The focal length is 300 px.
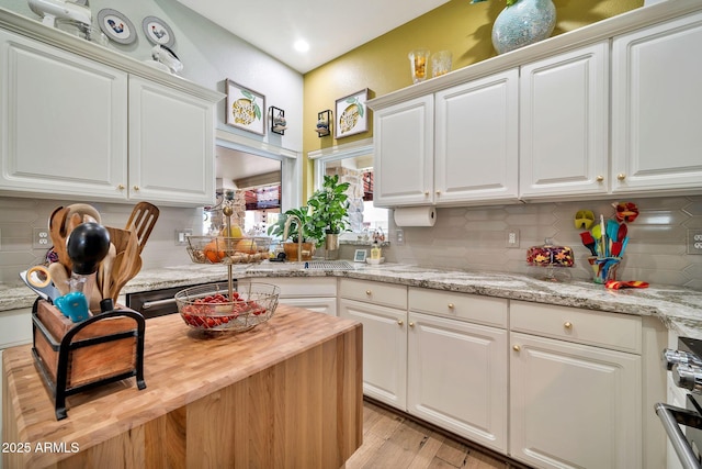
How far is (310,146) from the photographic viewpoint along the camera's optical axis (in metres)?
3.34

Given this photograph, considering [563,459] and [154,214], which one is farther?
[563,459]

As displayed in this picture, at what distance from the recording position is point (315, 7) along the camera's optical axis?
8.06 feet

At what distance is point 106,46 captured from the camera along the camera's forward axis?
6.39 feet

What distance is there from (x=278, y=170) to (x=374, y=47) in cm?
158

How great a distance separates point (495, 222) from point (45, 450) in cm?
233

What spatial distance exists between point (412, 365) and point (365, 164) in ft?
6.51

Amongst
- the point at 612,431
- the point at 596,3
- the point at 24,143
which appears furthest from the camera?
the point at 596,3

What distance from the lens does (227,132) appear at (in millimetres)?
2717

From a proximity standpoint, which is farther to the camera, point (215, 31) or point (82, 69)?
point (215, 31)

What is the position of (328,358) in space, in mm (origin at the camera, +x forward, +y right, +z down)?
(831, -62, 344)

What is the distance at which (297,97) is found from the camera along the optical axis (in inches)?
132

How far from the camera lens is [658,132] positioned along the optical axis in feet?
4.75

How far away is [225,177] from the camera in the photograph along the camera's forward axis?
296 centimetres

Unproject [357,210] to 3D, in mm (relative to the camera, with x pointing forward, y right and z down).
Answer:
(3082, 62, -249)

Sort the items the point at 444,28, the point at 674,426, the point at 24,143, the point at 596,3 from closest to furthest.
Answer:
the point at 674,426
the point at 24,143
the point at 596,3
the point at 444,28

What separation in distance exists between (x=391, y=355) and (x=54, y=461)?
1799 mm

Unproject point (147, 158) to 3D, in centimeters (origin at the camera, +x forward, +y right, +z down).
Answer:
(198, -135, -50)

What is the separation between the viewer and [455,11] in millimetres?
2367

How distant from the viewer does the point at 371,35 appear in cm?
282

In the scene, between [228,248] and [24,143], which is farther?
[24,143]

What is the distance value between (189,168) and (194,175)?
6 centimetres

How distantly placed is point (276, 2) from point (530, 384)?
3.16 meters
